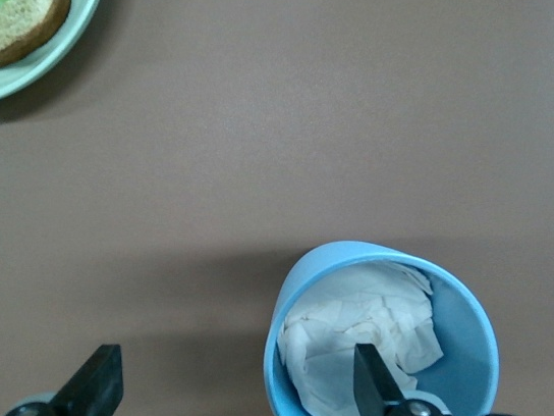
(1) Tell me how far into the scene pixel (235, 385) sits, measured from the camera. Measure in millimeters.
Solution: approximately 238 millimeters
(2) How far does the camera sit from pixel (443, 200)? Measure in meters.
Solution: approximately 0.232 meters
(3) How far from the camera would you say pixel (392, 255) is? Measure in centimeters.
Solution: approximately 15.5 centimeters
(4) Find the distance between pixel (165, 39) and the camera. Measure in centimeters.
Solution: approximately 22.7 centimeters
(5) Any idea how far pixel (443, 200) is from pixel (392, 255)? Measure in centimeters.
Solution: approximately 9.6 centimeters
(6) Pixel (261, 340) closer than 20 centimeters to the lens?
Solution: no
